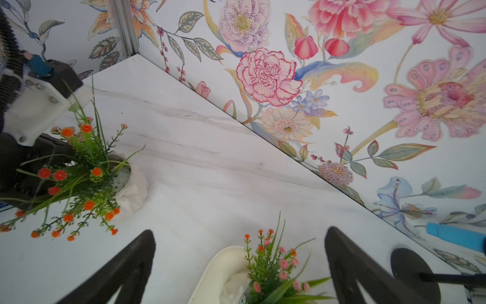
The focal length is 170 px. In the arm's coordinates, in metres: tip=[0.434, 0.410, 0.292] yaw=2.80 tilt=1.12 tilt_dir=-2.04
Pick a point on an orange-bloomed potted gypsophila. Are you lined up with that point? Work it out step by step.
Orange-bloomed potted gypsophila: at (86, 171)
Going straight down, the gripper lands at: (198, 268)
Gap right in the image ≈ -0.161 m
Gap up in the image ≈ 0.082 m
Image right, in the arm's axes = (cos(yaw), sin(yaw)) = (cos(2.80), sin(2.80)) = (-0.942, 0.335)
Image up, in the arm's axes = (-sin(yaw), cos(yaw)) = (-0.335, -0.942)
Move = gap right × image right + gap up × image up = -0.161 × (-0.942, 0.335) + 0.082 × (-0.335, -0.942) = (0.124, -0.131) m
Goal = tip + move = (0.434, 0.410) + (0.124, -0.131) = (0.558, 0.279) m
Length of the move = √(0.124² + (-0.131)²) = 0.180 m
Lined up (within 0.02 m)? 0.180 ≥ 0.02, so no
